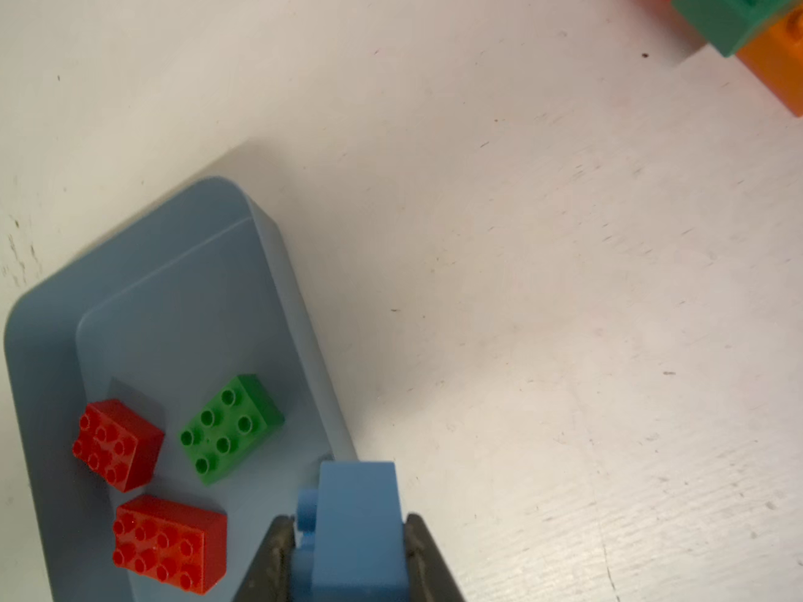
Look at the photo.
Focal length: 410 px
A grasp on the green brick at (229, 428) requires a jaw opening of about 3.4 centimeters.
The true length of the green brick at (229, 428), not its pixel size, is 5.3 centimeters.
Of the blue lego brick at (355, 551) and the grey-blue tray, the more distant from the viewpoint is the grey-blue tray.
